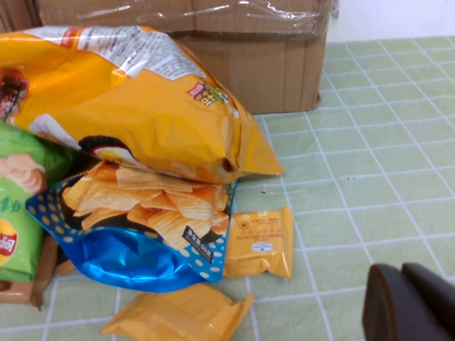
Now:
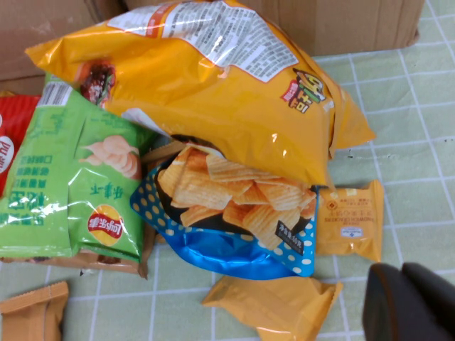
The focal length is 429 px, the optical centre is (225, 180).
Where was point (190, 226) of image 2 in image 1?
[91, 227]
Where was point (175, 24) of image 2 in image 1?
[90, 37]
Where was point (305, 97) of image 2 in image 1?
[209, 96]
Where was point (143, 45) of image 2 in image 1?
[58, 57]
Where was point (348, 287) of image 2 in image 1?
[260, 308]
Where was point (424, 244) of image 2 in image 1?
[333, 265]
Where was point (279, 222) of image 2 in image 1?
[187, 227]
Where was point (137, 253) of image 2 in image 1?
[30, 271]
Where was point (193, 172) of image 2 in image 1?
[100, 182]
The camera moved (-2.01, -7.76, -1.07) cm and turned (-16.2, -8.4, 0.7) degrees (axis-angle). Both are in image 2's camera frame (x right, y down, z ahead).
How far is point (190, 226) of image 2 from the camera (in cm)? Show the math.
Match in image 1: (91, 227)
Lens distortion: small
Corrected for the turn = (91, 227) rotated by (16.2, 8.4, -0.7) degrees = (157, 106)
Shift in y = 106 − 226 = -120 px
Pixels from centre = 106 − 180 = -74 px
Depth = (focal length × move down − pixels from centre × move ahead) ÷ shift = (429 × (-7.76) − (-74) × (-1.07)) ÷ (-120) = (-3329.04 − 79.18) ÷ (-120) = -3408.22 ÷ (-120) = 28.4 cm
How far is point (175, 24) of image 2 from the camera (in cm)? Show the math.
Match in image 1: (90, 37)
Lens distortion: small
Corrected for the turn = (90, 37) rotated by (16.2, 8.4, -0.7) degrees = (140, -106)
Shift in y = -106 − 24 = -130 px
Pixels from centre = -106 − 180 = -286 px
Depth = (focal length × move down − pixels from centre × move ahead) ÷ shift = (429 × (-7.76) − (-286) × (-1.07)) ÷ (-130) = (-3329.04 − 306.02) ÷ (-130) = -3635.06 ÷ (-130) = 28.0 cm
